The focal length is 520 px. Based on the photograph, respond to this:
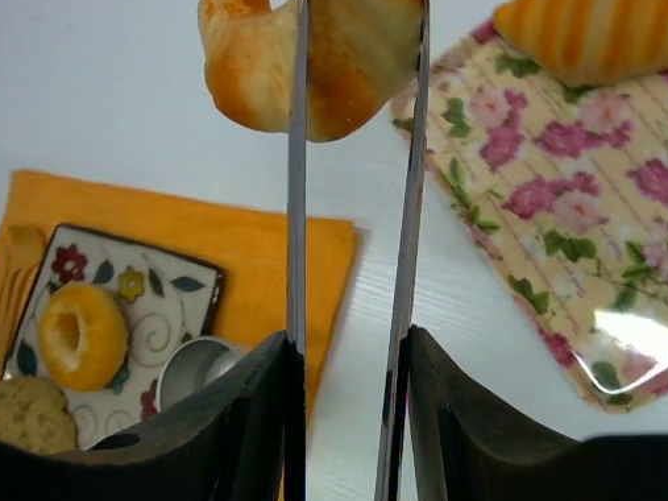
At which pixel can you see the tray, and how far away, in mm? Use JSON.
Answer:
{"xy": [630, 214], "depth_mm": 344}

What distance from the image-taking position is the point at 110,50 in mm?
586

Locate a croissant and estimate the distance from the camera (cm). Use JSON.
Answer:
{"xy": [610, 23], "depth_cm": 32.9}

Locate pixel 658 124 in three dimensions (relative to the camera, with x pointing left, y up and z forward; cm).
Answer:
(-22.5, 8.8, 34.8)

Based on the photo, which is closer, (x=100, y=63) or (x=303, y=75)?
(x=303, y=75)

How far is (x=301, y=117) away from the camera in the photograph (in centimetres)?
19.1

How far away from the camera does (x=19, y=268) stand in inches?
21.96

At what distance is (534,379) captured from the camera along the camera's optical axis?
34.9 centimetres

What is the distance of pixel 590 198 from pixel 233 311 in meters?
0.294

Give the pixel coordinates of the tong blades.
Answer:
(298, 214)

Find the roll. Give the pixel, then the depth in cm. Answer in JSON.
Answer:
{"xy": [261, 42], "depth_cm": 19.0}

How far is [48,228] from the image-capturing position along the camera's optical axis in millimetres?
556

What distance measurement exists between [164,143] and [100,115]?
9.8 centimetres

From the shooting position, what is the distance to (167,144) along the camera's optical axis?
1.718 feet

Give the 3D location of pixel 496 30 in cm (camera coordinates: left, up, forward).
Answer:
(-12.7, 17.2, 40.6)

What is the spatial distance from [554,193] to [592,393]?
142 millimetres

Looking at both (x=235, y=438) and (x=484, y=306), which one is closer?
(x=235, y=438)

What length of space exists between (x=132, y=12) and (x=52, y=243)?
0.864 ft

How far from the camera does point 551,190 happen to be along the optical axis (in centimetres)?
36.8

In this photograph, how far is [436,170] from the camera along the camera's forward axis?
1.338ft

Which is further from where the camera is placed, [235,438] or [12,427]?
[12,427]
